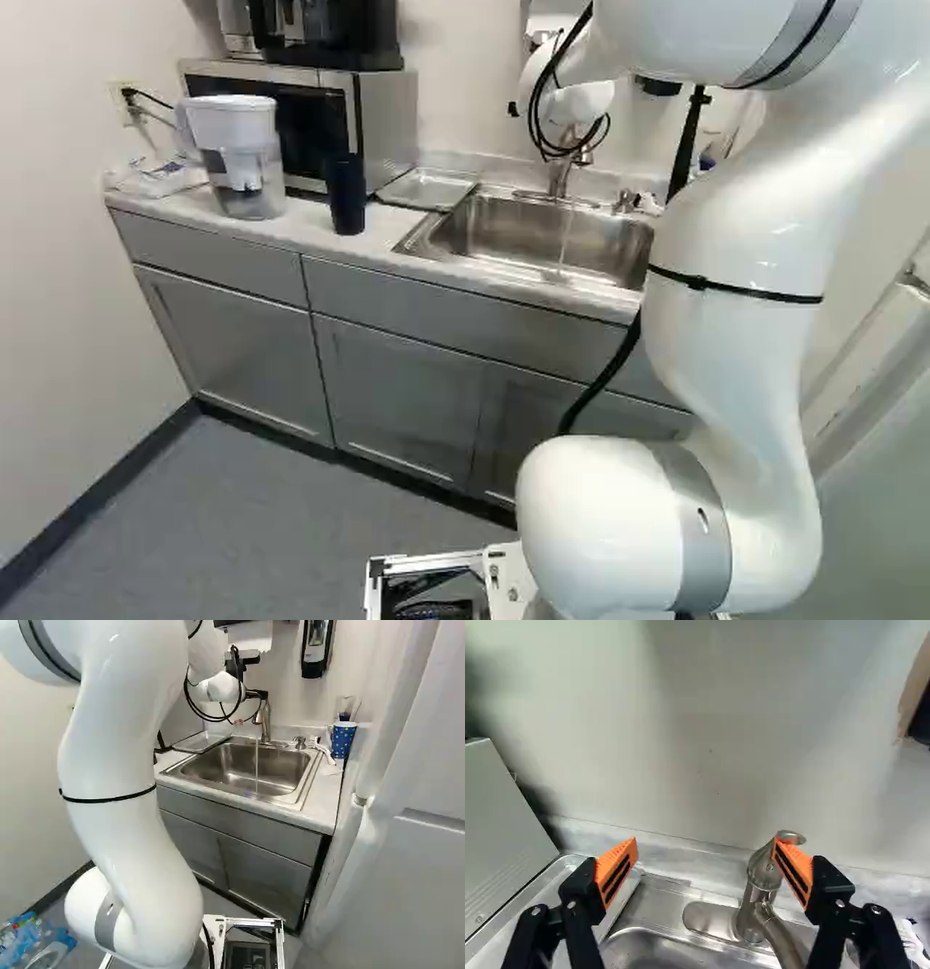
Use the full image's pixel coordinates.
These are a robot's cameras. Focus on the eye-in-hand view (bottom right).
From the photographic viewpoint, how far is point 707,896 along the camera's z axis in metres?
0.378

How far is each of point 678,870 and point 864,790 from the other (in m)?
0.386

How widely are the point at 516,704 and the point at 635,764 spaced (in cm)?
25.8

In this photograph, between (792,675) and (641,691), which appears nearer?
(792,675)

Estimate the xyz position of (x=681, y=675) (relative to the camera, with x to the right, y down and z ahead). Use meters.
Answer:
(-0.030, -0.172, 0.232)

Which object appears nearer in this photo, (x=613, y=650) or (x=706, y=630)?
(x=706, y=630)

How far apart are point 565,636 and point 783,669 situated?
0.309 meters

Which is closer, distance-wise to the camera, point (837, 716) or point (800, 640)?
point (800, 640)

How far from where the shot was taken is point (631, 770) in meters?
0.333

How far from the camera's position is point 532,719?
0.324 metres

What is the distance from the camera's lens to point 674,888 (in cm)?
39.5

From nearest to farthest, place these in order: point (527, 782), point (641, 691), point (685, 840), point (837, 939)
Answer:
point (837, 939)
point (641, 691)
point (685, 840)
point (527, 782)

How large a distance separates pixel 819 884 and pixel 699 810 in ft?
0.831

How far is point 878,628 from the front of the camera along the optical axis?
6.49 inches

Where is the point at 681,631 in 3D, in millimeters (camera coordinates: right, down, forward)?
(-29, -210, 207)

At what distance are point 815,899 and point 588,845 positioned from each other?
510mm

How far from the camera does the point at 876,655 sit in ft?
0.578

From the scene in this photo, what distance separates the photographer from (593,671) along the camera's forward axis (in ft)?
0.837

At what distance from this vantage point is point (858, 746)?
22.5cm

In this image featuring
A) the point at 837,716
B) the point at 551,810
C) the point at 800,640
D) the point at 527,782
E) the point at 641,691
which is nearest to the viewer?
the point at 800,640

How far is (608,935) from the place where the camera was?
0.316 meters

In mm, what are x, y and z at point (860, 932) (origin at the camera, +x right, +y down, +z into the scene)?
(93, 78, 99)

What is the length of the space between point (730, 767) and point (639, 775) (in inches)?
7.00
